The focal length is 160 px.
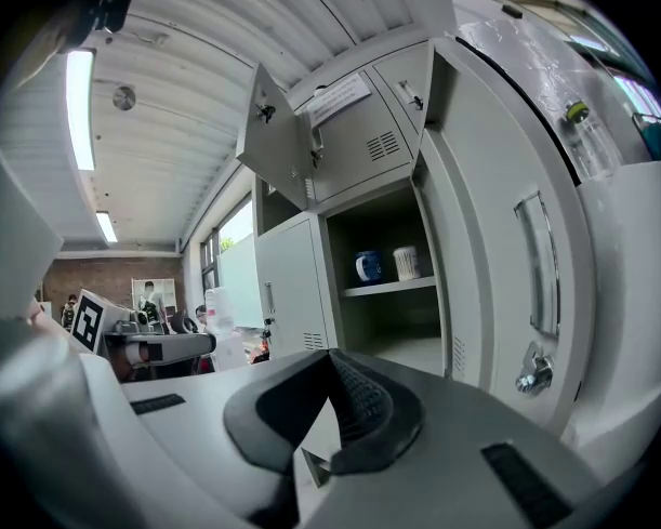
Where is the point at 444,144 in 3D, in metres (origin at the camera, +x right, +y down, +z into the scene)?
(0.140, -0.151, 0.154)

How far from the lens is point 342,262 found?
46.4 centimetres

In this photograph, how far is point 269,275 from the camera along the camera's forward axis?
54.5 cm

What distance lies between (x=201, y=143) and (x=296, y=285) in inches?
83.83

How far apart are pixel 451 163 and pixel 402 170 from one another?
0.17 m

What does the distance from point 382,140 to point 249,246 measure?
2145 mm

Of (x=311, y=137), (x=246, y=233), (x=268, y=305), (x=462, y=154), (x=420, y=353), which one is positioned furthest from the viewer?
(x=246, y=233)

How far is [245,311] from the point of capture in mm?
2187

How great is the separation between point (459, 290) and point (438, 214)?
13.2 cm

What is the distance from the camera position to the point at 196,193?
6.777 ft

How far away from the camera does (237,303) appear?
2315 millimetres

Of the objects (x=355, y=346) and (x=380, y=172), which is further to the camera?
(x=355, y=346)

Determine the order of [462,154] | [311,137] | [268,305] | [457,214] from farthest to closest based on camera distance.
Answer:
[268,305], [311,137], [457,214], [462,154]

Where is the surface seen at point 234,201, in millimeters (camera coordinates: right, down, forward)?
(-1429, -946, 2165)

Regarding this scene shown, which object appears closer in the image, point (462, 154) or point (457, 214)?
point (462, 154)

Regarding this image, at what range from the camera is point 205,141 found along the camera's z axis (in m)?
1.31

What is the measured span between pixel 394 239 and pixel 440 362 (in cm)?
47.9

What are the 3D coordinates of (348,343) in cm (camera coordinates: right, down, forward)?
(5.2, 22.1, 42.8)

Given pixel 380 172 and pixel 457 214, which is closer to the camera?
pixel 457 214

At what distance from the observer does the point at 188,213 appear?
2.50 m

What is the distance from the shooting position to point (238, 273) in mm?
2270

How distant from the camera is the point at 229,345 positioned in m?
1.28

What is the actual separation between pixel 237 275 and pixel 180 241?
2698 mm
